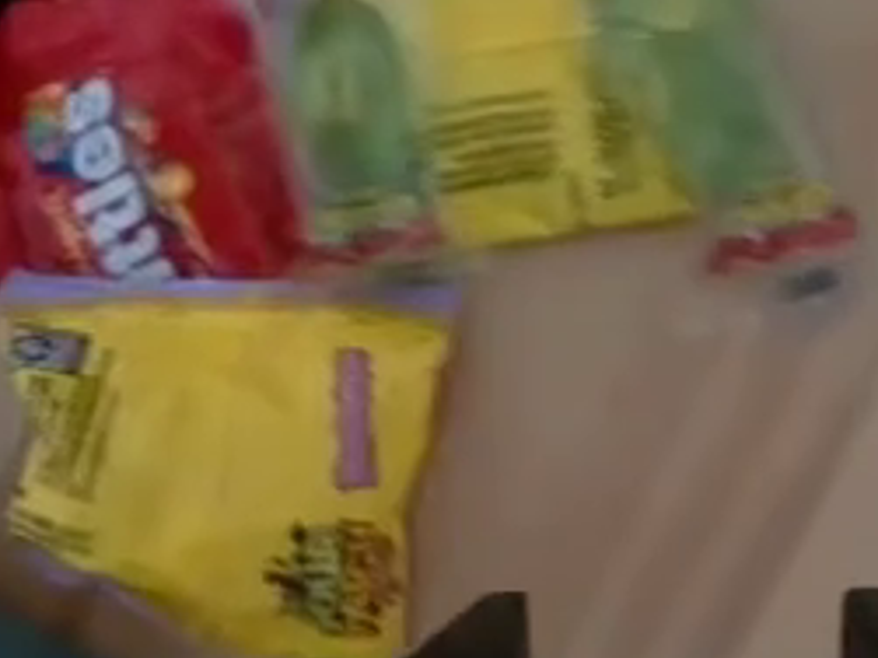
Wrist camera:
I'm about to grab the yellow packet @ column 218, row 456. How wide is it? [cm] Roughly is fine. 7 cm
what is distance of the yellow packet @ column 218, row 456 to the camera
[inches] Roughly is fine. 8 in
